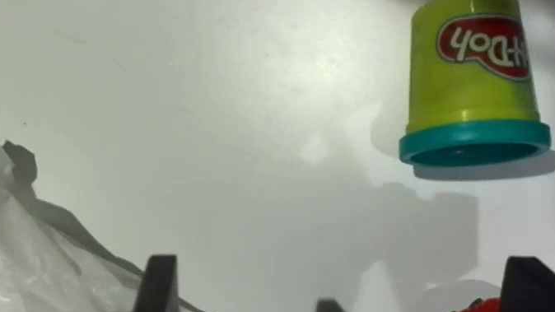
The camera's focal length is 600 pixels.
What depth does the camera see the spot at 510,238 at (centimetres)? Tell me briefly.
Measured from the camera, the spot at 510,238 is 24.4 centimeters away.

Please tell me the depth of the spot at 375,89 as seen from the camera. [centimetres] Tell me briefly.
Measured from the camera, the spot at 375,89 is 26.0 centimeters away.

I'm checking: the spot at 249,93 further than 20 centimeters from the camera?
Yes.

